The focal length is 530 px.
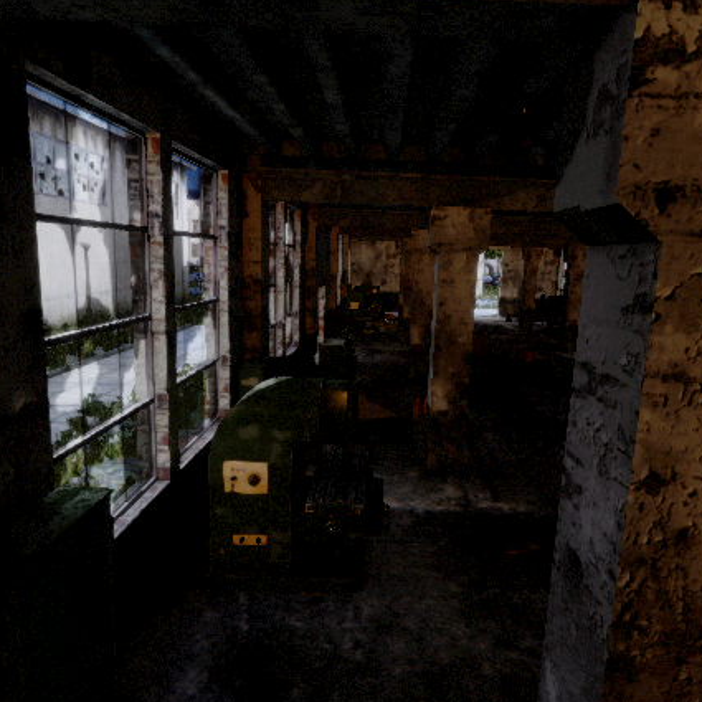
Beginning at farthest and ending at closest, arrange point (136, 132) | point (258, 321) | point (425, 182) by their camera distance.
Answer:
point (258, 321)
point (425, 182)
point (136, 132)

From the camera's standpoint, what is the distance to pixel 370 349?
1857cm

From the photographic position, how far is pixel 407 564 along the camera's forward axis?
5626 millimetres

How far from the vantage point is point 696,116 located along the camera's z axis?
4.39 feet

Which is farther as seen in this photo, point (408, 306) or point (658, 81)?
point (408, 306)

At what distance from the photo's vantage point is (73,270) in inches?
830

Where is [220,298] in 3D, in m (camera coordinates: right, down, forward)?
(-1.65, -0.67, 6.86)

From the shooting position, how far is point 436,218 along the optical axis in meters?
7.21

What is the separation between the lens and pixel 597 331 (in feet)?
5.95

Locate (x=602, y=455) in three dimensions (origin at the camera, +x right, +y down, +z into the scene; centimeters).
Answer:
(85, 35, 173)

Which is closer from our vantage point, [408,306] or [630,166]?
[630,166]

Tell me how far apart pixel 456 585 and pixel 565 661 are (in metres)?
3.50

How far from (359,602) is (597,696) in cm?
362

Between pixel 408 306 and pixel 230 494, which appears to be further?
pixel 408 306

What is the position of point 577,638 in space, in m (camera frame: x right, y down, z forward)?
(0.82, 1.04, 1.87)

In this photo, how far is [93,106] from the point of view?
383cm

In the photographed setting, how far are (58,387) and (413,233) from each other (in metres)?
9.19

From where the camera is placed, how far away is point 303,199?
7415 mm

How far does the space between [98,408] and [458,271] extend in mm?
7569

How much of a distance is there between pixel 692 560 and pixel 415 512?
5.41 m

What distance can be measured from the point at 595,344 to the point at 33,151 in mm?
21491

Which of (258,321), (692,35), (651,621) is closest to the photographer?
(692,35)

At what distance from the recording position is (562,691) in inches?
78.5
